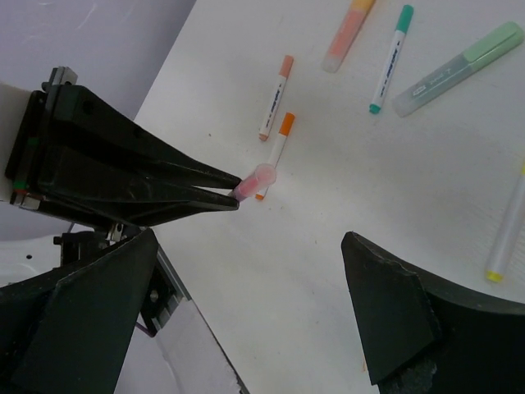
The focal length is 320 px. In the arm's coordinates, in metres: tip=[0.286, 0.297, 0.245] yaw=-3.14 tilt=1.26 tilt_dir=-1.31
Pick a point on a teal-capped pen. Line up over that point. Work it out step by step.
Teal-capped pen: pixel (504, 38)
Where the gripper would land: (394, 268)
Gap right in the image: about 0.122 m
Gap up in the image: about 0.194 m
Image right, in the arm's axes = (cos(yaw), sin(yaw)) = (cos(-3.14), sin(-3.14)) = (-1.000, -0.002)
Image up, in the arm's axes = (-sin(yaw), cos(yaw)) = (0.002, -1.000)
Move = gap right * image right + gap up * image up = 0.122 * (-1.000, -0.002) + 0.194 * (0.002, -1.000) = (-0.122, -0.194) m
New position = tip + move = (0.286, 0.297) + (-0.122, -0.194) = (0.164, 0.103) m
Length of the move = sqrt((-0.122)^2 + (-0.194)^2) = 0.229 m
Already lined up (within 0.02 m)? 0.229 >= 0.02, so no
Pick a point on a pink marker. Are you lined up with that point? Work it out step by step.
Pink marker: pixel (263, 176)
Where the gripper would land: (394, 268)
Gap right in the image: about -0.015 m
Gap up in the image: about 0.043 m
Image right, in the arm's axes = (cos(yaw), sin(yaw)) = (cos(-3.14), sin(-3.14)) = (-1.000, -0.002)
Image up, in the arm's axes = (-sin(yaw), cos(yaw)) = (0.002, -1.000)
Move = gap right * image right + gap up * image up = -0.015 * (-1.000, -0.002) + 0.043 * (0.002, -1.000) = (0.015, -0.043) m
New position = tip + move = (0.286, 0.297) + (0.015, -0.043) = (0.301, 0.254) m
Length of the move = sqrt(0.015^2 + (-0.043)^2) = 0.046 m
Lined up (within 0.02 m)? 0.046 >= 0.02, so no
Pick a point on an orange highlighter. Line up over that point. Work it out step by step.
Orange highlighter: pixel (350, 29)
Where the gripper would land: (394, 268)
Gap right in the image: about -0.014 m
Gap up in the image: about 0.284 m
Image right, in the arm's axes = (cos(yaw), sin(yaw)) = (cos(-3.14), sin(-3.14)) = (-1.000, -0.002)
Image up, in the arm's axes = (-sin(yaw), cos(yaw)) = (0.002, -1.000)
Move = gap right * image right + gap up * image up = -0.014 * (-1.000, -0.002) + 0.284 * (0.002, -1.000) = (0.015, -0.284) m
New position = tip + move = (0.286, 0.297) + (0.015, -0.284) = (0.301, 0.013) m
Length of the move = sqrt(0.015^2 + (-0.284)^2) = 0.284 m
Already lined up (within 0.02 m)? 0.284 >= 0.02, so no
